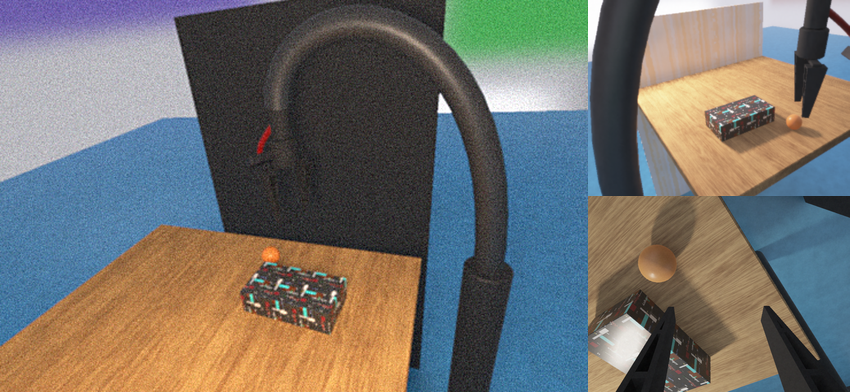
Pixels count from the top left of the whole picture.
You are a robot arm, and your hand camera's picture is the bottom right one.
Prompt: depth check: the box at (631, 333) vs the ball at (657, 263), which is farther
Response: box

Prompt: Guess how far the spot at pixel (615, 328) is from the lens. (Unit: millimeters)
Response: 219

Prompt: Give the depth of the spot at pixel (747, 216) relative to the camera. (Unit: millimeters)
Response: 914

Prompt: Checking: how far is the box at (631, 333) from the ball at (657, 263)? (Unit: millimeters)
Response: 105

